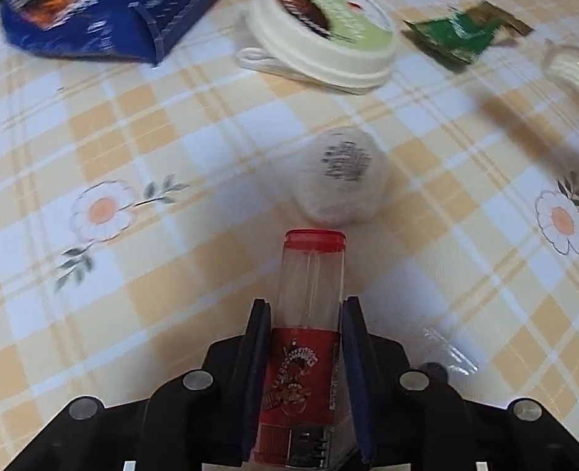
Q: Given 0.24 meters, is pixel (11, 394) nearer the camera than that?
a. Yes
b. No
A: a. Yes
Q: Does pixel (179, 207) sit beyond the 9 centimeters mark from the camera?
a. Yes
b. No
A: a. Yes
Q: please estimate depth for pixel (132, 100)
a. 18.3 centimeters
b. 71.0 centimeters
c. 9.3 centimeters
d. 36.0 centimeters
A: a. 18.3 centimeters
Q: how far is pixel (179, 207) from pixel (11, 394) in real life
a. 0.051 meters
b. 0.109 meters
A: b. 0.109 meters
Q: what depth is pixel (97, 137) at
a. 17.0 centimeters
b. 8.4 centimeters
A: a. 17.0 centimeters
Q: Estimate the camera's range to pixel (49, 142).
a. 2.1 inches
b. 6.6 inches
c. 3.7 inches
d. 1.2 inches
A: b. 6.6 inches
